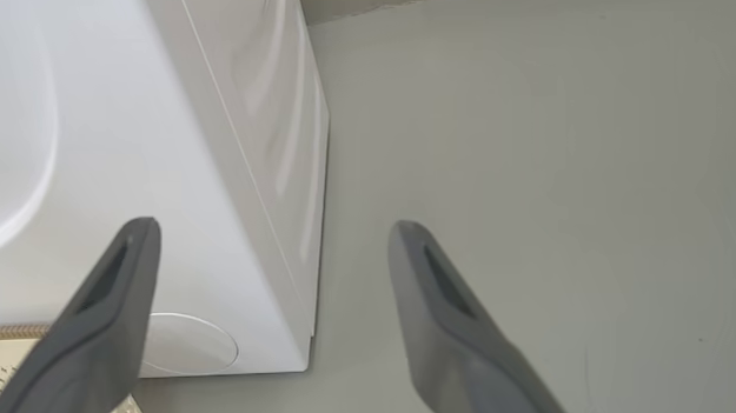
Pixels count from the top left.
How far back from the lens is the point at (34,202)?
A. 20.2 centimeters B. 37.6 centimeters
B.
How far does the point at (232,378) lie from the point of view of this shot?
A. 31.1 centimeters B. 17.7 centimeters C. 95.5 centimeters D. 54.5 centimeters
D.
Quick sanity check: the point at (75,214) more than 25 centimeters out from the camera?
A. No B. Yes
B.
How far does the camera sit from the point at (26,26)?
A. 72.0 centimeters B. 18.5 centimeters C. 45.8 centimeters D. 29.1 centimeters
D.
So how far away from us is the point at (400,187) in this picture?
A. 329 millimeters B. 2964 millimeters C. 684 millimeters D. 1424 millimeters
C.
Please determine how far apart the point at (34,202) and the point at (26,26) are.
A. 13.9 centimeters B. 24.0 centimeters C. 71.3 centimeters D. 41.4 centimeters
A.
